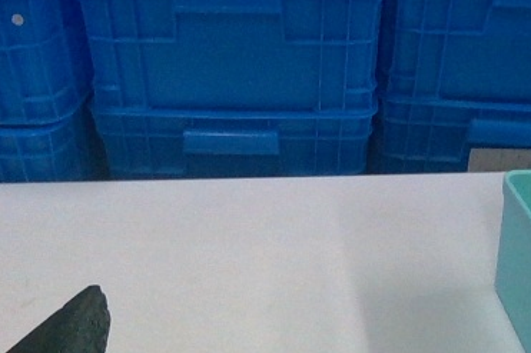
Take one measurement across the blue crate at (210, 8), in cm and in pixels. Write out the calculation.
Physical size ~ 28.6 cm
Edge pixels: (83, 8), (380, 8)
Apparent size = 380 - 83 = 297 px
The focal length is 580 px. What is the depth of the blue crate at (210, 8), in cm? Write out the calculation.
Depth = focal length * physical size / apparent size = 580 * 28.6 / 297 = 55.9 cm
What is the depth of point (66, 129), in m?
0.59
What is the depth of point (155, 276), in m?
0.47
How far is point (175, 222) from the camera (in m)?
0.53
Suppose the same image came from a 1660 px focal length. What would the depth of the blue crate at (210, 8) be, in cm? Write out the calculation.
Depth = focal length * physical size / apparent size = 1660 * 28.6 / 297 = 159.9 cm
